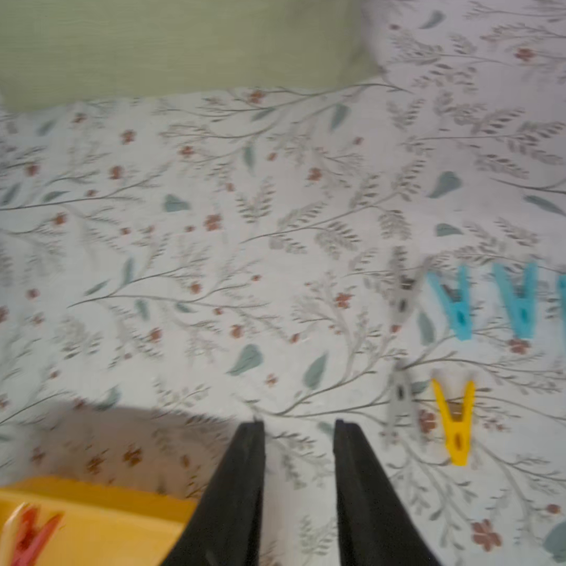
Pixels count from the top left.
### Which sits nearest the claw tips: the red clothespin at (30, 541) or the yellow clothespin at (457, 428)?
the yellow clothespin

